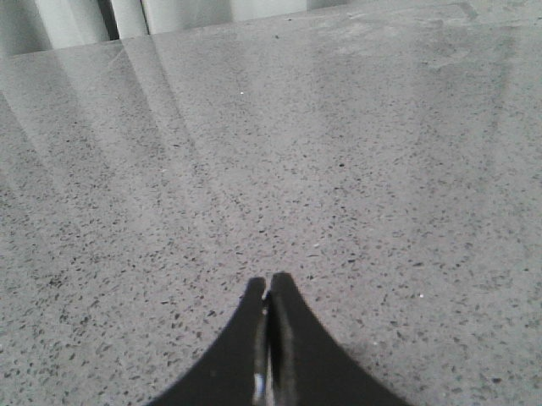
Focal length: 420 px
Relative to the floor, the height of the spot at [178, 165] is 0.000m.
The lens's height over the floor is 0.139m.
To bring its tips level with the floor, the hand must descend 0.046m.
